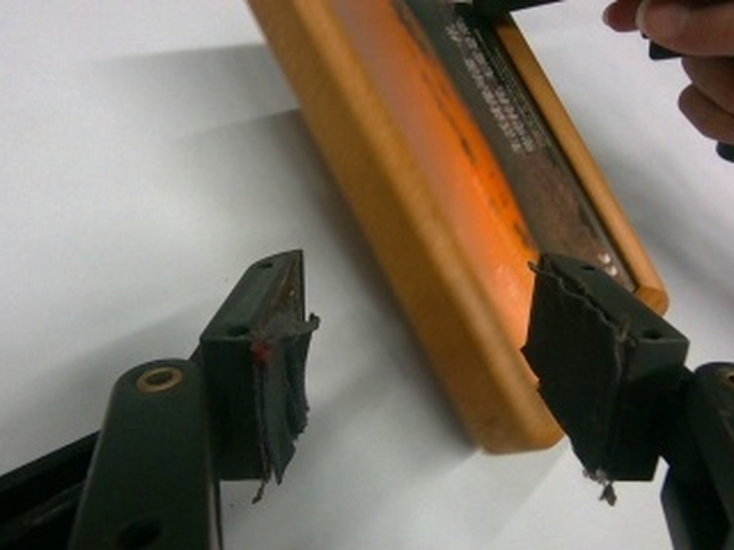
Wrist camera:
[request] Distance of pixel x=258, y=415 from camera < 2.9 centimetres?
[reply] nope
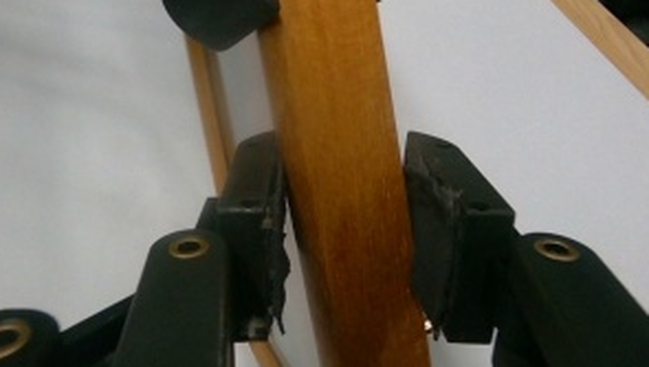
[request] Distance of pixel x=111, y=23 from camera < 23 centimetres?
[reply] nope
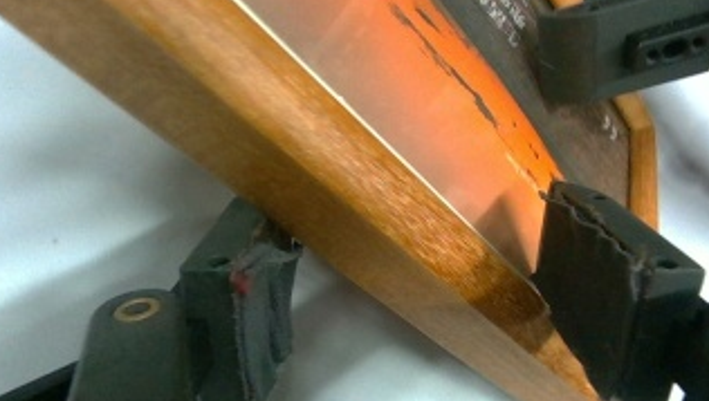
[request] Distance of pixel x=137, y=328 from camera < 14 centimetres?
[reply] yep
